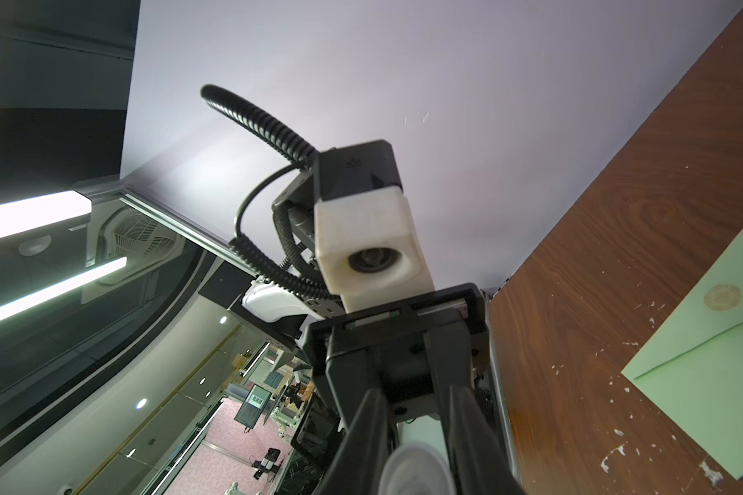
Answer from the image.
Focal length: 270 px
Question: How far ahead of the fingertips, along the approach axis, is the round gold seal at (722, 297)? I need it in inches. Digits only.
Answer: 6.8

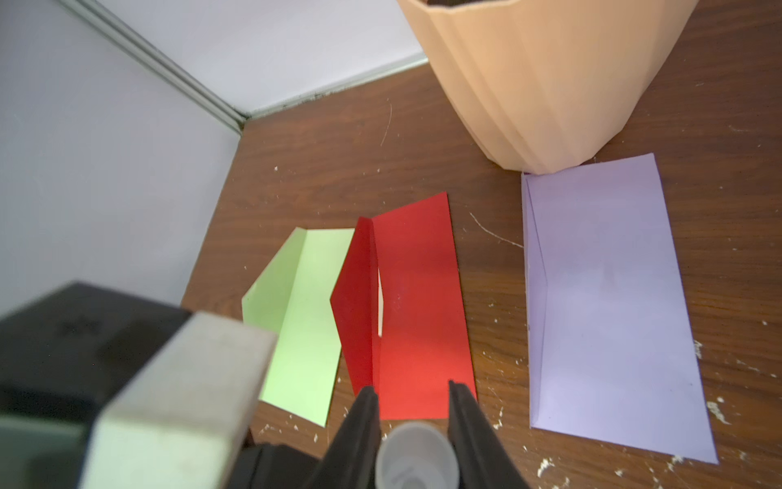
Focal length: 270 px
Question: How far ahead of the fingertips, along the approach axis, is the red envelope at (419, 304)? I need it in inches. Digits only.
Answer: 7.6

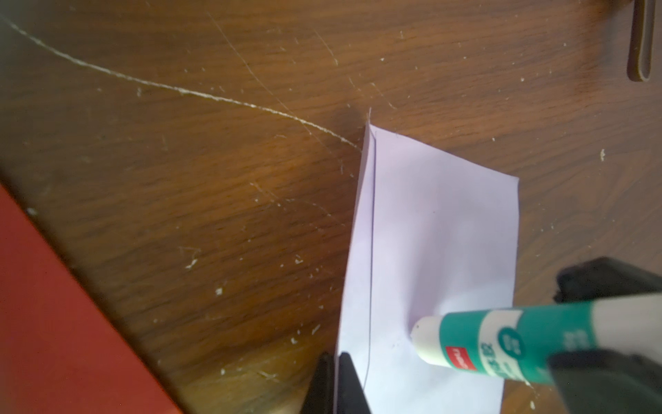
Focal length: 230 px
Question: How far ahead of the fingertips, along the approach axis, is the envelope at (430, 233)? I need it in inches. Digits only.
Answer: 1.8

